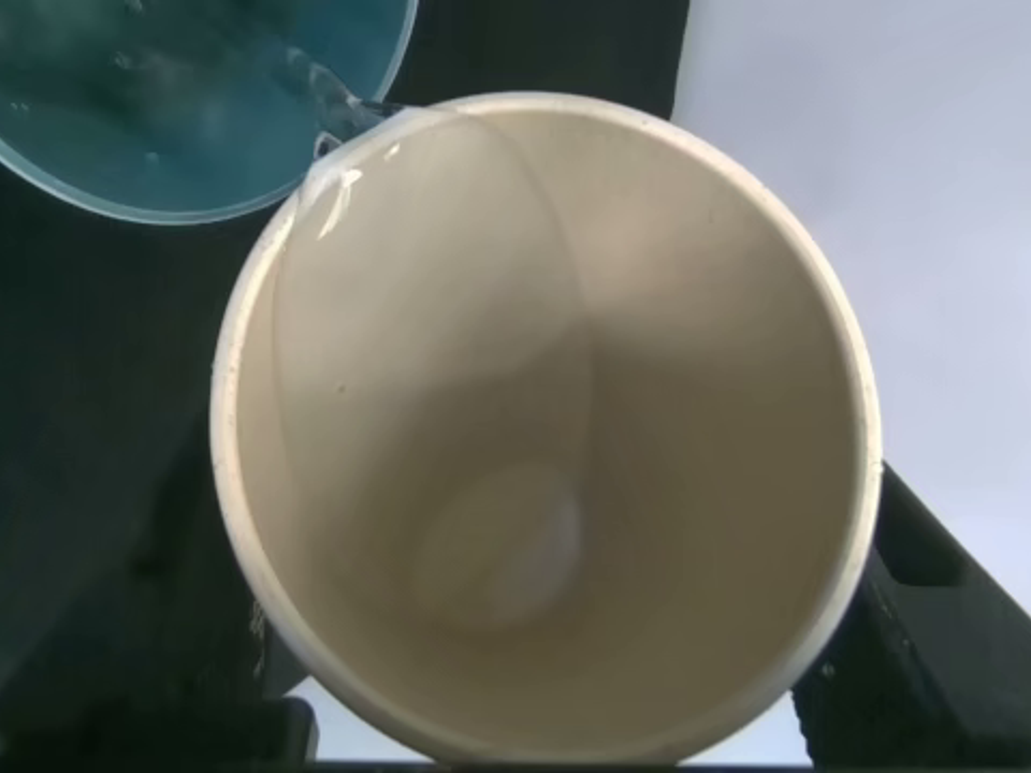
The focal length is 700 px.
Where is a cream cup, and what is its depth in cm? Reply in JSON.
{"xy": [546, 409], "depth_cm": 12.4}
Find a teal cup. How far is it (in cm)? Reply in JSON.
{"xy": [149, 97], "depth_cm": 14.7}
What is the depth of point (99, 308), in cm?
21.2
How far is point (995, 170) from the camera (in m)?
0.367
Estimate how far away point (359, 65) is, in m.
0.123
